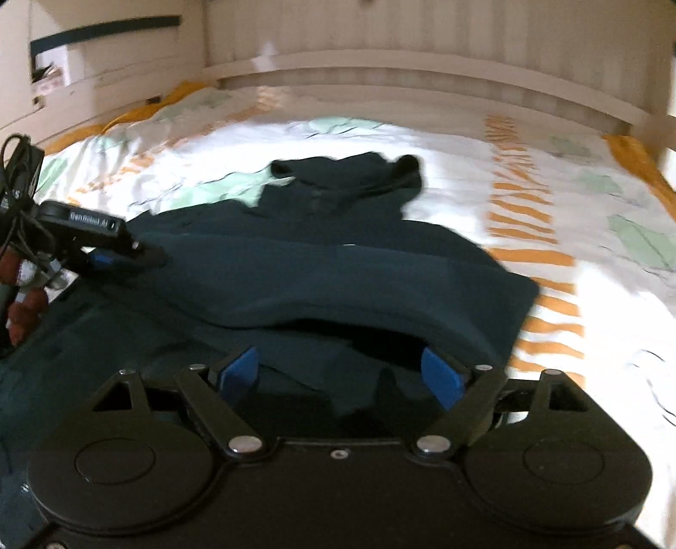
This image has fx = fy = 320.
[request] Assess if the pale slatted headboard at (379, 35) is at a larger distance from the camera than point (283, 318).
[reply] Yes.
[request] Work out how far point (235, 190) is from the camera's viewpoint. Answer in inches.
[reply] 19.0 in.
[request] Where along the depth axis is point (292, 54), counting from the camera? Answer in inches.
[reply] 39.1 in.
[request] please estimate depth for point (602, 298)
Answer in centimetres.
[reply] 22.6 cm.
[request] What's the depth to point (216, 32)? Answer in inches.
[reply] 41.4 in.
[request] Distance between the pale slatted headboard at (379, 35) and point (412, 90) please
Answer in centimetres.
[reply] 24.4 cm.
